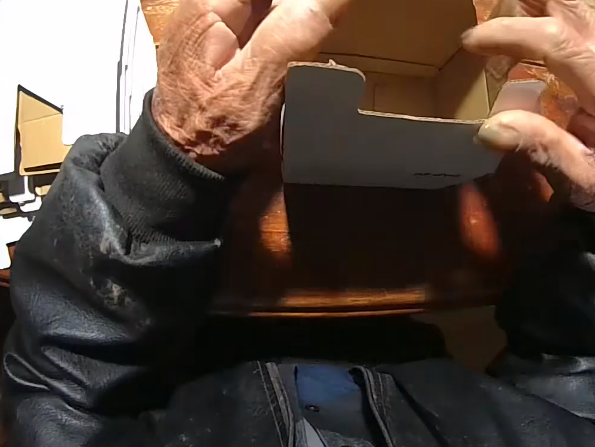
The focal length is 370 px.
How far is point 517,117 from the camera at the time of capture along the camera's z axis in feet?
0.399

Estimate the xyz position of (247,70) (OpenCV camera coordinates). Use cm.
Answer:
(-1.8, -5.3, 12.0)

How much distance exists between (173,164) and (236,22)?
0.062 metres

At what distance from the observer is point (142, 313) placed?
175 millimetres

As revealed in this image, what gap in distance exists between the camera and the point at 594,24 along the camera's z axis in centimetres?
11.0

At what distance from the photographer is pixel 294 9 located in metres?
0.113

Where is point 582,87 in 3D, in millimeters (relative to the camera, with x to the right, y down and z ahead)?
(115, -53, 108)

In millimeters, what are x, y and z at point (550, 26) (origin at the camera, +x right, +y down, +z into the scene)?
(102, -78, 107)

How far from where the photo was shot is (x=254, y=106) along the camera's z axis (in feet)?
0.412

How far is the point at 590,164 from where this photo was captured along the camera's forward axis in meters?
0.125

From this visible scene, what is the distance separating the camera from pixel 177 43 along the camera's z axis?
125 mm

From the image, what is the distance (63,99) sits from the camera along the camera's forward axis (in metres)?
0.212

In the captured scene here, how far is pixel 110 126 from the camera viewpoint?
0.682 feet
